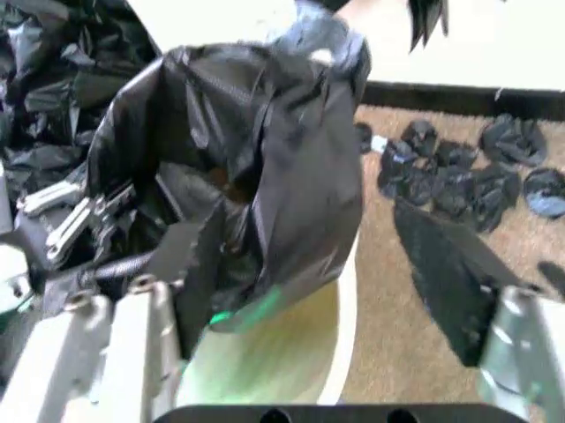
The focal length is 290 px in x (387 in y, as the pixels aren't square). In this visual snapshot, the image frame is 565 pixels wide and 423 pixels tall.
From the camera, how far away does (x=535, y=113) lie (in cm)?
46.9

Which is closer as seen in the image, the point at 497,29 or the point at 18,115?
the point at 497,29

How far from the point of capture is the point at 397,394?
432mm

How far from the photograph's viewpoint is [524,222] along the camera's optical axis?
0.441 meters

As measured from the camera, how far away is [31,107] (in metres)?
0.648

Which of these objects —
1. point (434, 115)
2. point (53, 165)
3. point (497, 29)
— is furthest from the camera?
point (53, 165)

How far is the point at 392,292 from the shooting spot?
0.483m

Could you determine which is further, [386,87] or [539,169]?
[386,87]

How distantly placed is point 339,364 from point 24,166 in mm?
843

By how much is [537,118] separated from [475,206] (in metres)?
0.152

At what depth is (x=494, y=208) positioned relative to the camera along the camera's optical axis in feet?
1.515

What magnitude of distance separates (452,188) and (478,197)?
0.131ft

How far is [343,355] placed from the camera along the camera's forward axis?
19.5cm

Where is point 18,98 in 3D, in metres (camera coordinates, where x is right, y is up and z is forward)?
(-0.571, 0.186, 0.630)

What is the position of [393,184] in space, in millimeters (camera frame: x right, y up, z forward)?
(220, 38, 544)

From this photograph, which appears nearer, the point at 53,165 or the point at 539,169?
the point at 539,169

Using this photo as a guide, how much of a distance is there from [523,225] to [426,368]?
0.747 ft

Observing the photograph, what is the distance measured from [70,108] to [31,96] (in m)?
0.073

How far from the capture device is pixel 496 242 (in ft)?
1.470

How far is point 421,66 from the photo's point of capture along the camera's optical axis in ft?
1.674

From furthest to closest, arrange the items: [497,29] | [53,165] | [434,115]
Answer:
[53,165]
[434,115]
[497,29]

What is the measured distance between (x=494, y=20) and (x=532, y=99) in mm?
135

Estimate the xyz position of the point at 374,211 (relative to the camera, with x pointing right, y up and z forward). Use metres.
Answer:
(0.184, 0.000, 0.542)
